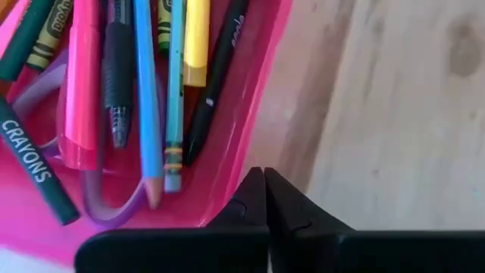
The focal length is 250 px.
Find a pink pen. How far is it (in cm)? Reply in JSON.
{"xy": [84, 84], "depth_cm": 10.2}
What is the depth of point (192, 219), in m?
0.118
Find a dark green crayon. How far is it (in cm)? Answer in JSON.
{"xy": [34, 171], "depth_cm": 9.9}
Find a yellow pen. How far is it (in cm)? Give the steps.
Position in the image: (198, 38)
Opposite edges: (185, 42), (208, 43)
Size in the image = sqrt((208 - 185)^2 + (43 - 42)^2) = 23 px
True size: about 1.1 cm
Depth = focal length * true size / size in the image = 250 * 1.1 / 23 = 12.0 cm
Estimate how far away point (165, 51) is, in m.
0.117
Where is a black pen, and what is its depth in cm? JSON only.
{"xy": [216, 84], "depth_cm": 12.3}
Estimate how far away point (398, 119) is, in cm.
13.0
